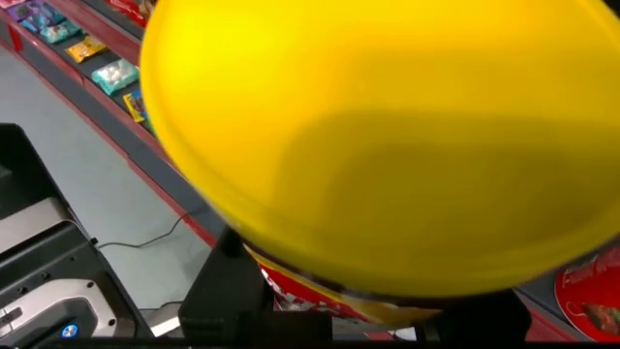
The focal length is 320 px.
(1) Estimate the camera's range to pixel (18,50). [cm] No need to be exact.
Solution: The camera is 175cm from pixel (18,50).
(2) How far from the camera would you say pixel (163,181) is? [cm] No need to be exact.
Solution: It's roughly 128cm from the lens.
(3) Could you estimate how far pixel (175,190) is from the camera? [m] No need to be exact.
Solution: About 1.26m from the camera.
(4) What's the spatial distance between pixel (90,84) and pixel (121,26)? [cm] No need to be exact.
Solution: I get 66cm.
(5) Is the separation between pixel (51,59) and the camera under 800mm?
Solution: No.
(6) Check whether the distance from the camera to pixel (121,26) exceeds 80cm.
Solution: No.
